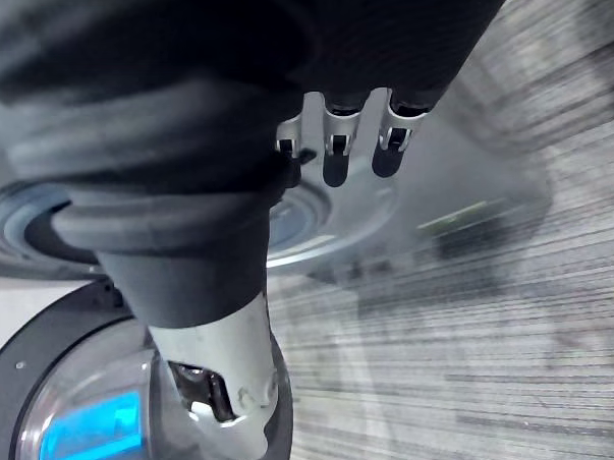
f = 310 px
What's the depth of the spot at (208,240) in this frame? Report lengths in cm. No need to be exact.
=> Looks like 6 centimeters.
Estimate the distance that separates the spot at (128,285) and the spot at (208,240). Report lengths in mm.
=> I'd say 24 millimeters.
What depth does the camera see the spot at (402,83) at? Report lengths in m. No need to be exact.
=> About 0.07 meters from the camera.
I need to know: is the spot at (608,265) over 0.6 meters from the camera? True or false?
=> False.
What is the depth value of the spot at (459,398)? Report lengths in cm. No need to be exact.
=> About 52 centimeters from the camera.
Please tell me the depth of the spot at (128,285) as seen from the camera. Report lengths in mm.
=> The camera is 68 millimeters from the spot at (128,285).
